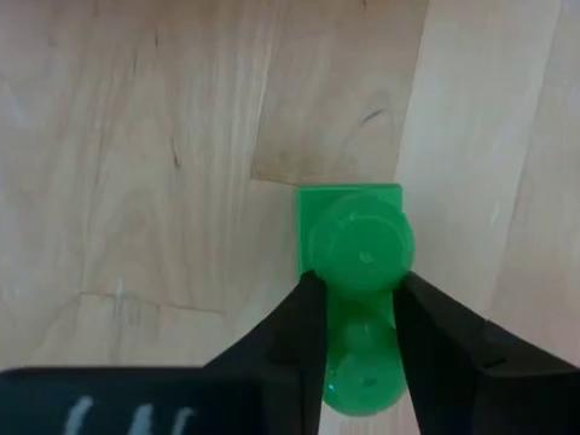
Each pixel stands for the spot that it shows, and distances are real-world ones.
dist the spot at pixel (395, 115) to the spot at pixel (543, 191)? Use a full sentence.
The Euclidean distance from the spot at pixel (395, 115) to the spot at pixel (543, 191) measures 2.4in.
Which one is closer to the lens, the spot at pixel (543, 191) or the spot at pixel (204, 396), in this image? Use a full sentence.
Looking at the spot at pixel (543, 191) and the spot at pixel (204, 396), what sits nearer the lens is the spot at pixel (204, 396).
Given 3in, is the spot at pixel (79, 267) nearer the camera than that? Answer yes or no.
No
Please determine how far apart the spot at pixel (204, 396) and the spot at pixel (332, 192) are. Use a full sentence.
The estimated distance from the spot at pixel (332, 192) to the spot at pixel (204, 396) is 3.3in.
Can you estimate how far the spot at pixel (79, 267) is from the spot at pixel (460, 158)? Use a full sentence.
Measured in 3D, the distance from the spot at pixel (460, 158) to the spot at pixel (79, 267) is 5.1in.
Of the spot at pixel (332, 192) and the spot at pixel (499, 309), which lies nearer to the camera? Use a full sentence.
Comparing the spot at pixel (332, 192) with the spot at pixel (499, 309), the nearer to the camera is the spot at pixel (332, 192).
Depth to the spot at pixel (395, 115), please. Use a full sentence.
The range from the camera to the spot at pixel (395, 115) is 5.0in.
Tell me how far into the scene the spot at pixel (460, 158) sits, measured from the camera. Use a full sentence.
From the lens, the spot at pixel (460, 158) is about 5.1in away.
